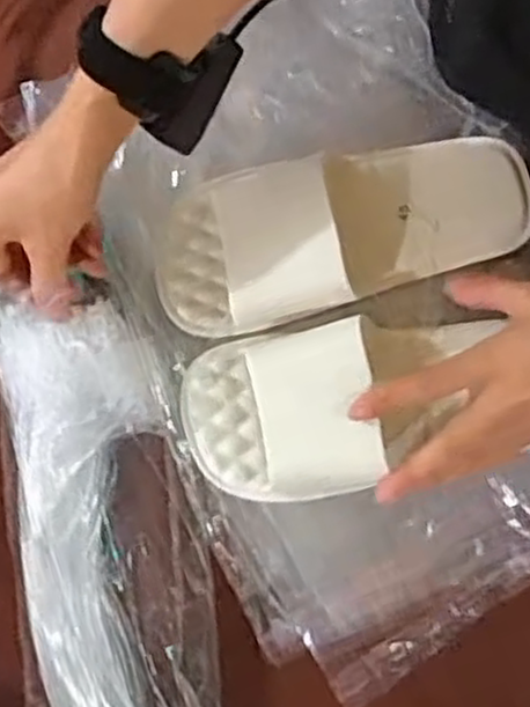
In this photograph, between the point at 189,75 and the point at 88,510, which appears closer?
the point at 189,75

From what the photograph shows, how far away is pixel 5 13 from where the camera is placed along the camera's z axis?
59.5 cm

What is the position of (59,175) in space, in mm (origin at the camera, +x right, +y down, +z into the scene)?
(-104, -90, 445)

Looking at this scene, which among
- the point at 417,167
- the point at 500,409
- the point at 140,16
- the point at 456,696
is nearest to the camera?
the point at 140,16

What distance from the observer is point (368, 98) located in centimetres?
55.7

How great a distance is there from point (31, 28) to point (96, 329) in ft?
0.746

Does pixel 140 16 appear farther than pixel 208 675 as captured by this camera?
No

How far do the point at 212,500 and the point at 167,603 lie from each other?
0.221 feet

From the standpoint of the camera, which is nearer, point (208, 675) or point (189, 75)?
point (189, 75)

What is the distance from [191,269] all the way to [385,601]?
0.232 metres

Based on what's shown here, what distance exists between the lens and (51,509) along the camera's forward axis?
54.9 cm

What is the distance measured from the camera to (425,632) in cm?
52.9

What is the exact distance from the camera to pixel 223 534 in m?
0.562

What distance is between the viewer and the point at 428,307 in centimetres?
55.2

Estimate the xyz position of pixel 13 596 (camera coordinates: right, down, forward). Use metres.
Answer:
(-0.158, 0.150, 0.584)

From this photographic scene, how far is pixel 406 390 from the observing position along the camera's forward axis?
19.79 inches

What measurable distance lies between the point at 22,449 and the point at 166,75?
240 millimetres

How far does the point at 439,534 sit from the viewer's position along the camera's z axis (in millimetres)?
553

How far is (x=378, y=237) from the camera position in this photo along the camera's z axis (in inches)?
21.57

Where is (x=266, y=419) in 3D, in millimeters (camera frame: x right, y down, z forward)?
(1, 38, 531)

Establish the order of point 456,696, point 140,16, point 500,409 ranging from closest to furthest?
point 140,16
point 500,409
point 456,696

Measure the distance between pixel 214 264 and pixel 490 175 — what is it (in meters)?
0.182

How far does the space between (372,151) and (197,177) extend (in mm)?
114
